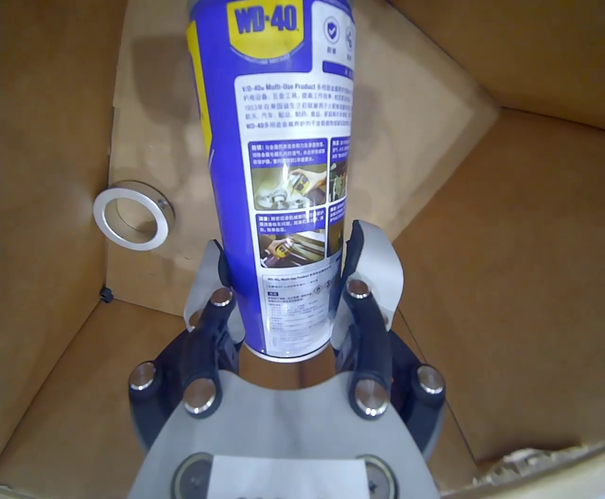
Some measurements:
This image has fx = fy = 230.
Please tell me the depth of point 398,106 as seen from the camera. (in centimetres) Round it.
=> About 13 centimetres
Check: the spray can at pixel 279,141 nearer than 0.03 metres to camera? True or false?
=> False
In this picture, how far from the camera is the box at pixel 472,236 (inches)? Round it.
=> About 5 inches
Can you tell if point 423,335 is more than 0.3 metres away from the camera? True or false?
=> False
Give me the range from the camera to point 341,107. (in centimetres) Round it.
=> About 7 centimetres
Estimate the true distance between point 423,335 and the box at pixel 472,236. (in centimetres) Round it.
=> About 7 centimetres
